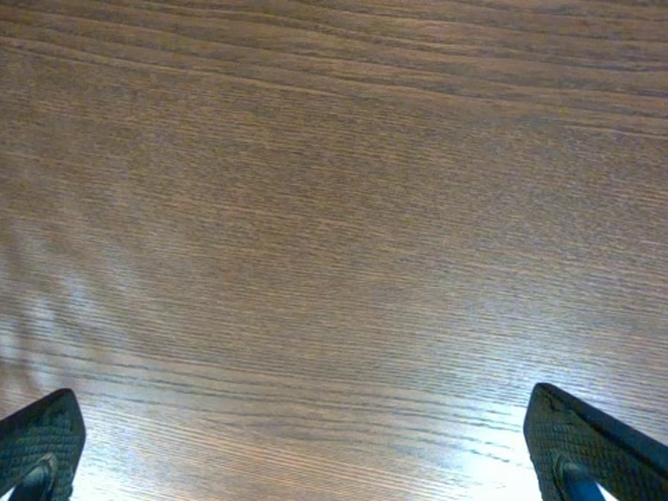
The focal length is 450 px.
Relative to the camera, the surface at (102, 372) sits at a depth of 233mm.
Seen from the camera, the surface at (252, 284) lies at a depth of 211mm.
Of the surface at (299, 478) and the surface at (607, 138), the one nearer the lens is the surface at (607, 138).
